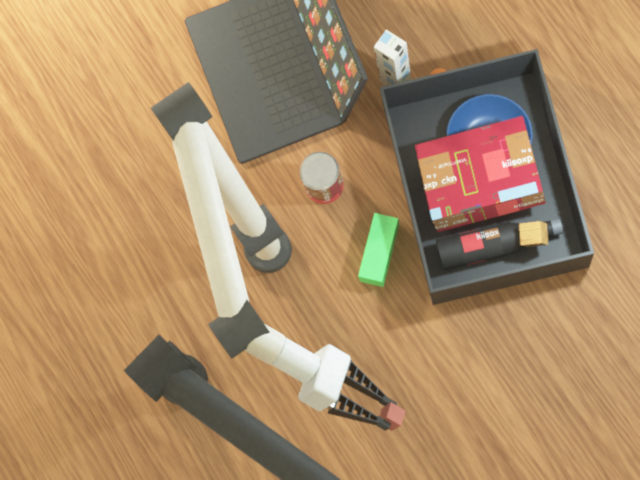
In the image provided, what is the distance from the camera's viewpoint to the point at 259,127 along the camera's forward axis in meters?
3.026

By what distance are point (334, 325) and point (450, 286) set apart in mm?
254

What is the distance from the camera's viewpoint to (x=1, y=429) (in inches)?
116.19

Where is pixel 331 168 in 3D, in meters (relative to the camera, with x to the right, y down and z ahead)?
(0.021, -0.132, 2.891)

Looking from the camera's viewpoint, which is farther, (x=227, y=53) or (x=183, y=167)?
(x=227, y=53)

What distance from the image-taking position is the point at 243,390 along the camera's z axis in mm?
2923

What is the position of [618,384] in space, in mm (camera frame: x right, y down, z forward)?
(545, 264, 2858)

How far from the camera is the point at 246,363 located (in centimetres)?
293.4

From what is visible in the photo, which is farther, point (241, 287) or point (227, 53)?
point (227, 53)

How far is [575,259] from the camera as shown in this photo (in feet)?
9.226

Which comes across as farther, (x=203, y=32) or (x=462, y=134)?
(x=203, y=32)

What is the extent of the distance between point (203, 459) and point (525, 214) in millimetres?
756

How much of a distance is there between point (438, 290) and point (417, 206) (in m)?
0.224

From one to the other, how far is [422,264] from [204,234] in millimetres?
621

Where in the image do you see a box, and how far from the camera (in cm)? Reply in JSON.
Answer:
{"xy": [479, 174], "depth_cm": 285.2}

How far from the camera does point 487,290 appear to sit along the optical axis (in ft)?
9.532

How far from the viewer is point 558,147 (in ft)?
9.501

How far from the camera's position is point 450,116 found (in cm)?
300.3
